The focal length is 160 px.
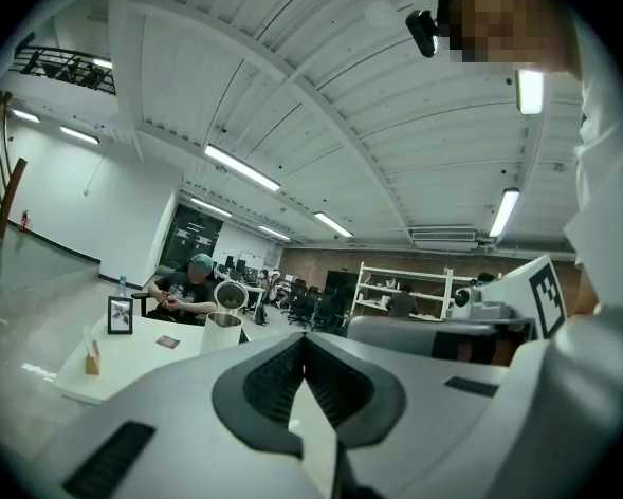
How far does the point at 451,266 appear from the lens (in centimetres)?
311.1

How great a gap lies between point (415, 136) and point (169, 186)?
4.499m

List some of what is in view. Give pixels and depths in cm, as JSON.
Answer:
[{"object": "kettle", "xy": [219, 333], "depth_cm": 43.8}]

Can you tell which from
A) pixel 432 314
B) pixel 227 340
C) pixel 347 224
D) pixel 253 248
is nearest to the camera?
pixel 227 340

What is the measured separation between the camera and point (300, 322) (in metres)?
4.246

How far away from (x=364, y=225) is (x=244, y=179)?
2.971m

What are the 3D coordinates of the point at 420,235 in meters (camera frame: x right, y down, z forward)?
(2.375, -0.326, 3.137)

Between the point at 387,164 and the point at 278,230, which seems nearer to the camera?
the point at 387,164

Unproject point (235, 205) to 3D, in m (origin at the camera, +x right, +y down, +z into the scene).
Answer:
(-2.337, -1.377, 4.563)

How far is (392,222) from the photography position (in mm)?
3433

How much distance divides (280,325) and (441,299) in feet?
11.720

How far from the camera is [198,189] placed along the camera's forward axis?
3772 millimetres

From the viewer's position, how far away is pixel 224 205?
432.4cm

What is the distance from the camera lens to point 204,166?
2.747 m

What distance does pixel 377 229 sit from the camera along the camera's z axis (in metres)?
3.875

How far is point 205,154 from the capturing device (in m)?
2.219

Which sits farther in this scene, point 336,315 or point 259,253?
point 259,253

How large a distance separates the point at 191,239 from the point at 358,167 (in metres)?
5.220
